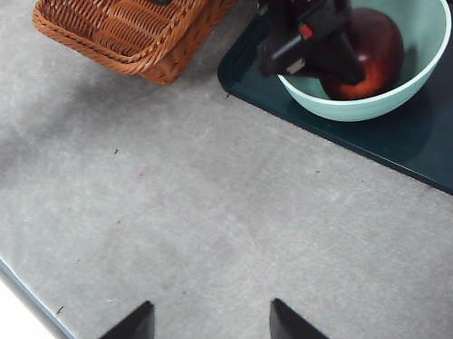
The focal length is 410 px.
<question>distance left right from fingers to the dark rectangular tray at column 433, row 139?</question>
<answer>6.4 inches right</answer>
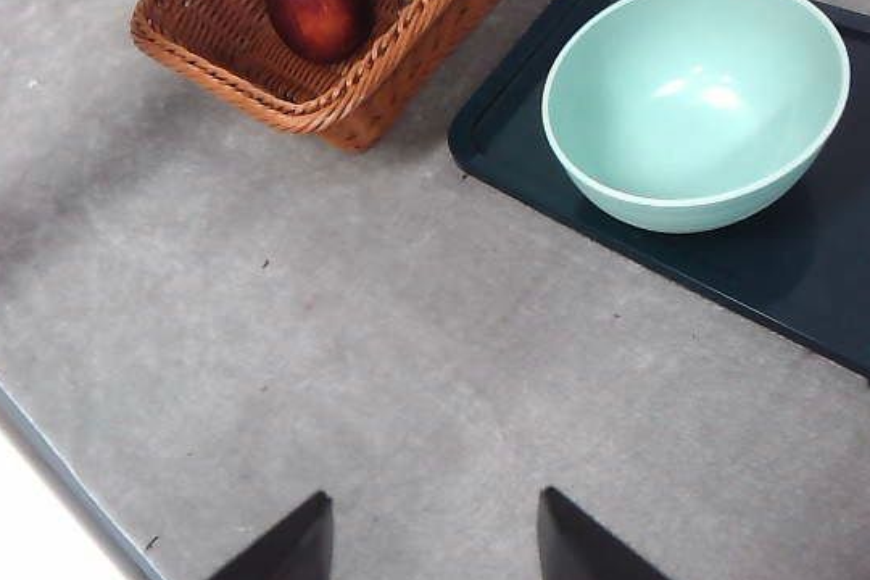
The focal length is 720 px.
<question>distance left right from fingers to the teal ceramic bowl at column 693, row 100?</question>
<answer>5.1 inches right</answer>
